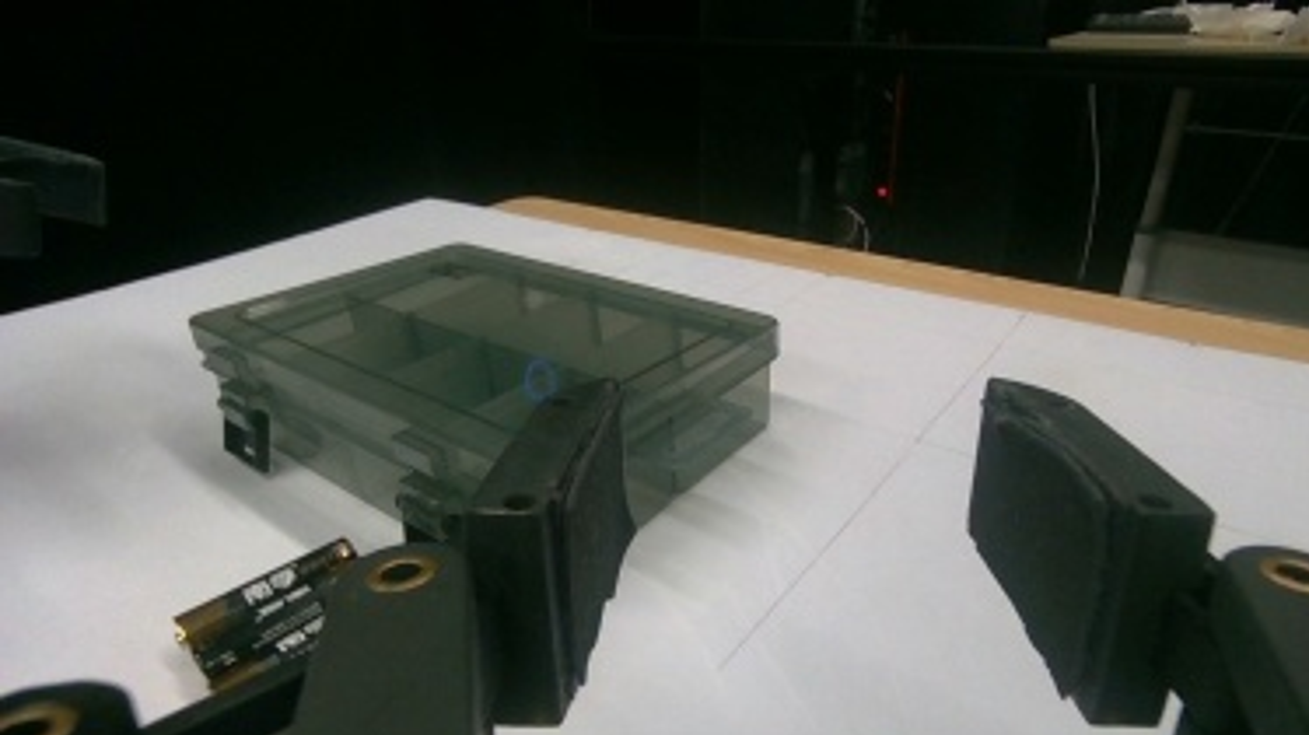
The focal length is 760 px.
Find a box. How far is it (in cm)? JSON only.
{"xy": [362, 376], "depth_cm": 24.9}
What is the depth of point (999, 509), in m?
0.096
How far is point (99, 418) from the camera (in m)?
0.333
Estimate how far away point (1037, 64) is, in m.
1.055
